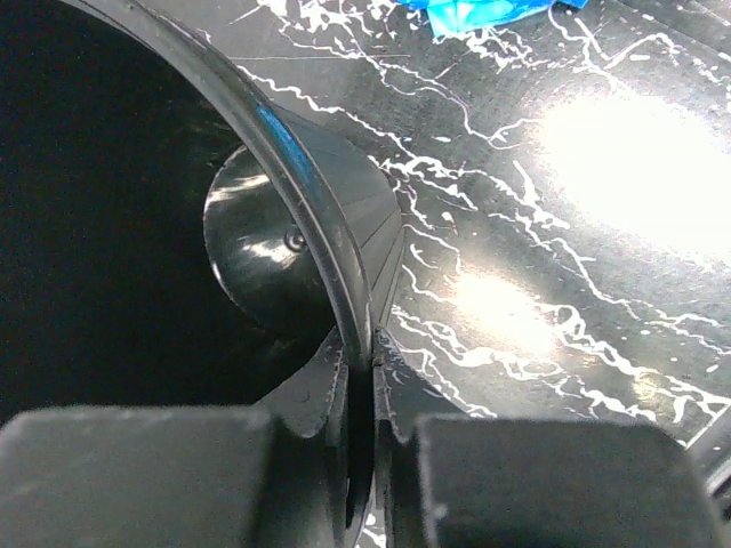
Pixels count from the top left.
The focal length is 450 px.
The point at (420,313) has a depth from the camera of 38.3 cm.
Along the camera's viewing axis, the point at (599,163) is 32.2 cm out.
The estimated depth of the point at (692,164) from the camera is 30.8 cm.
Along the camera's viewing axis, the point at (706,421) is 34.3 cm out.
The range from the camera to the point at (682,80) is 29.8 cm.
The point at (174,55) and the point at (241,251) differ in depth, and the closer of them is the point at (174,55).
